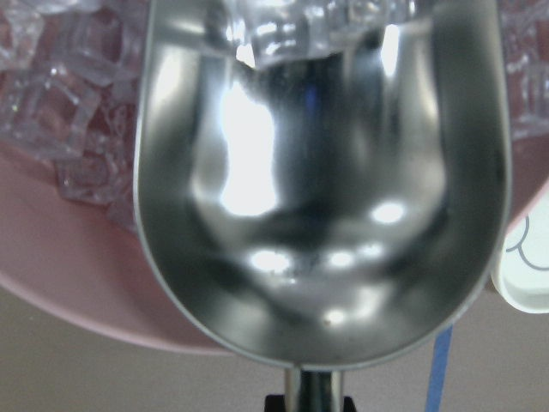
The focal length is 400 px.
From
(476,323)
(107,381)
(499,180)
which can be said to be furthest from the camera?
(476,323)

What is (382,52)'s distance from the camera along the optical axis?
11.4cm

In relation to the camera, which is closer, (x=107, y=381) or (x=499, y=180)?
(x=499, y=180)

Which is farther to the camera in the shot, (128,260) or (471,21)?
(128,260)

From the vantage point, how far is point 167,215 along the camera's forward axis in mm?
110

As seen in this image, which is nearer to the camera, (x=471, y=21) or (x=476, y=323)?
(x=471, y=21)

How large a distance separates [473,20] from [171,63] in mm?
82

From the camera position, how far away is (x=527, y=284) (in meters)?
0.238

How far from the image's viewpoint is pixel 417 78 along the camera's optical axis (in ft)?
0.372

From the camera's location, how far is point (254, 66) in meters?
0.118

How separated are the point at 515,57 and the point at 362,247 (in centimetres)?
8.2

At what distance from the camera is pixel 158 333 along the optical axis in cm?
11.8

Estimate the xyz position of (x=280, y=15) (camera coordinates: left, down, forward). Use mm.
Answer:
(-1, -54, 113)

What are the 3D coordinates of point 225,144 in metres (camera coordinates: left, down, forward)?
(0.015, -0.018, 0.119)

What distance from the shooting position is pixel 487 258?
10.4 centimetres

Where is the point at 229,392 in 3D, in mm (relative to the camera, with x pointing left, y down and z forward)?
(27, 110, 232)

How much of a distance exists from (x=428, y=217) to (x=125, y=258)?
0.323ft

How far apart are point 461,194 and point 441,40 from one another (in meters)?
0.043

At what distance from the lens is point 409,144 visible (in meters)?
0.113

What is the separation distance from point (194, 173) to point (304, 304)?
49mm

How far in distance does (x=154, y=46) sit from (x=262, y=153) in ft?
0.136

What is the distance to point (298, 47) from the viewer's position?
0.116m

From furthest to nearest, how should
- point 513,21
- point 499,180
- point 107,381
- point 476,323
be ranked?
point 476,323 → point 107,381 → point 513,21 → point 499,180
